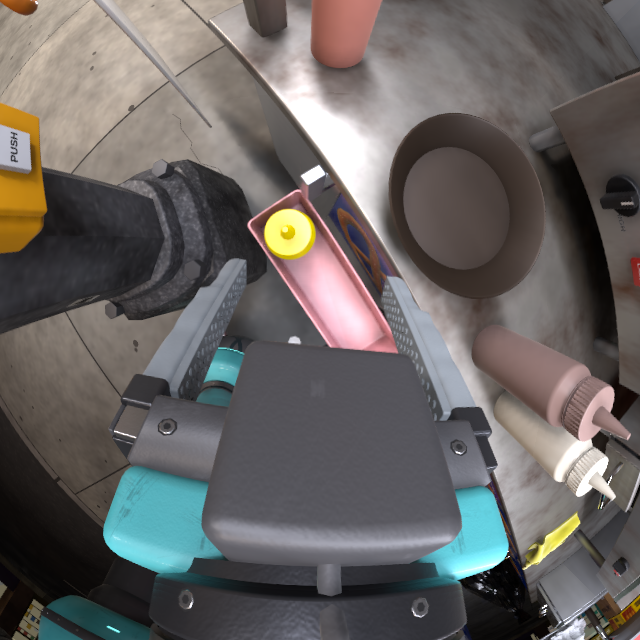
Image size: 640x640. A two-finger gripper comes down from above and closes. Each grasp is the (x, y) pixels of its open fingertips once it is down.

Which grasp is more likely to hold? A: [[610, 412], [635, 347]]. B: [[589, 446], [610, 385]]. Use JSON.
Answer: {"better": "B", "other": "finger_hits_object"}

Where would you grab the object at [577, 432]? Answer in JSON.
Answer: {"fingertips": [[581, 447], [614, 384]]}

